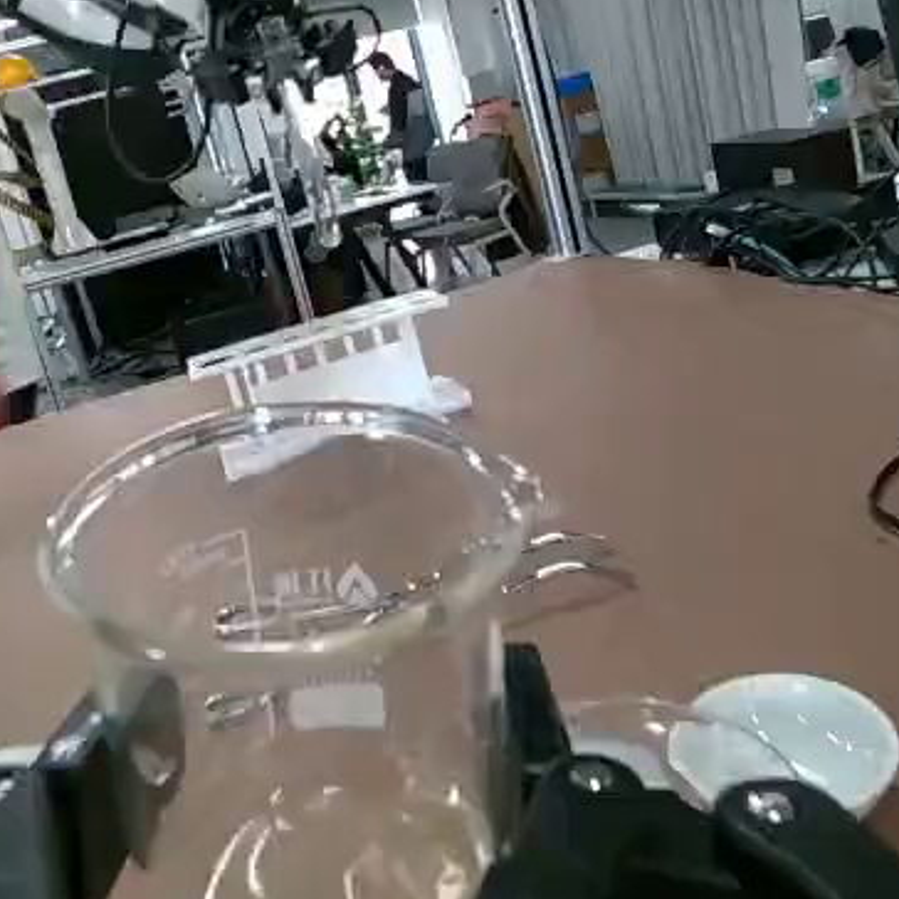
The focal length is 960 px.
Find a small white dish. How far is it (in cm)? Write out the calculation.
Pixel: (818, 724)
Opposite edges: (739, 676), (892, 776)
Span in pixels = sqrt((892 - 739)**2 + (776 - 676)**2) = 183 px
True span ~ 5.9 cm
Distance = focal length * true span / span in pixels = 960 * 5.9 / 183 = 31.0 cm
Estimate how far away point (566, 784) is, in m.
0.103
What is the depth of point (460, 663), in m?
0.113
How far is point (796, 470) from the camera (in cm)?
54.3
